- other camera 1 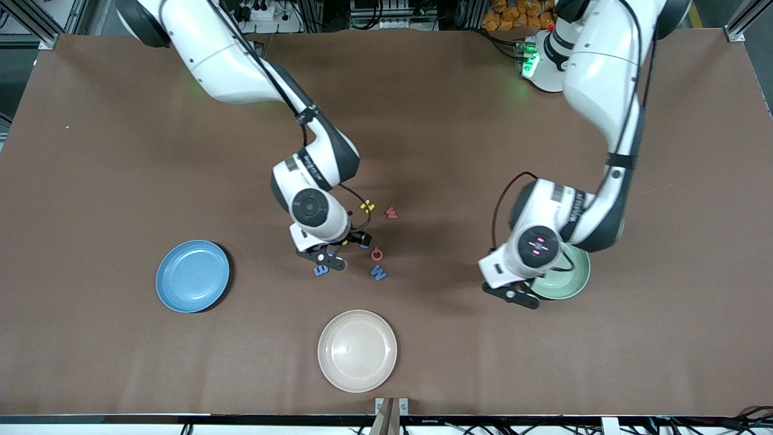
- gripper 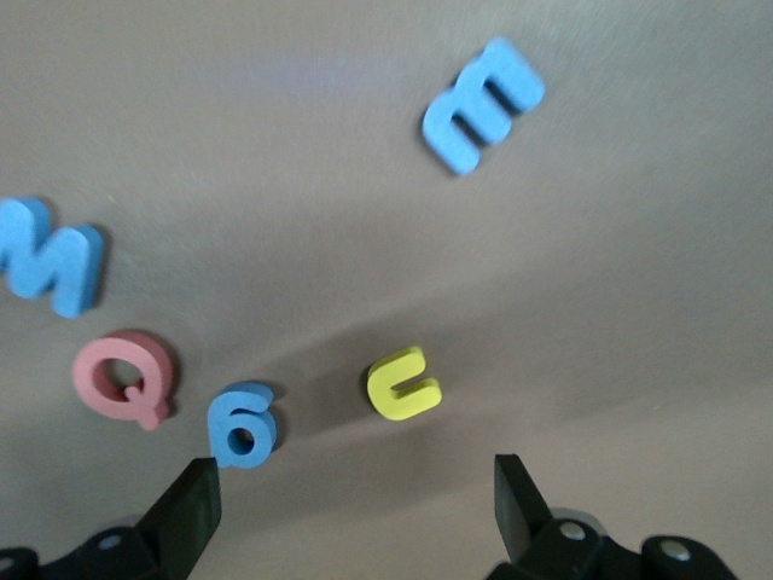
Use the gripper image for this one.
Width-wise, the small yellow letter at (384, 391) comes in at 2.2 cm.
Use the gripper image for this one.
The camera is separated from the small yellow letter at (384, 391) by 17.1 cm.
